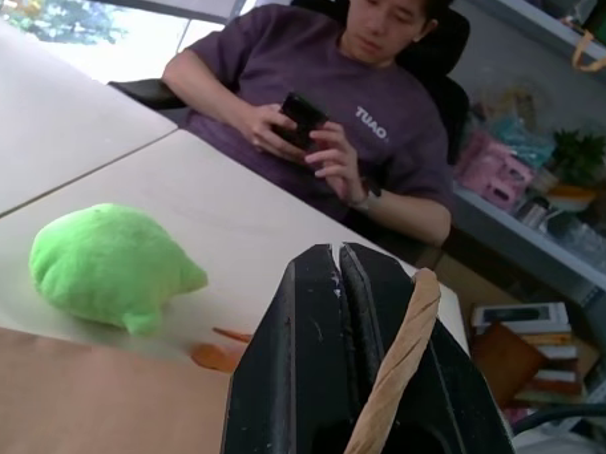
(1) Estimate the distance that separates the paper at (4, 437) and the green plush at (104, 262).
[A] 10 centimetres
[B] 7 centimetres
[C] 5 centimetres
[D] 3 centimetres
Solution: A
(2) So how far away from us is the green plush in this picture?
[A] 10 centimetres
[B] 6 centimetres
[C] 29 centimetres
[D] 17 centimetres
Solution: C
(3) Is the green plush more than 3 centimetres in width?
[A] Yes
[B] No
Solution: A
(4) Estimate the camera's range to the paper at (4, 437).
[A] 14 centimetres
[B] 10 centimetres
[C] 6 centimetres
[D] 22 centimetres
Solution: D
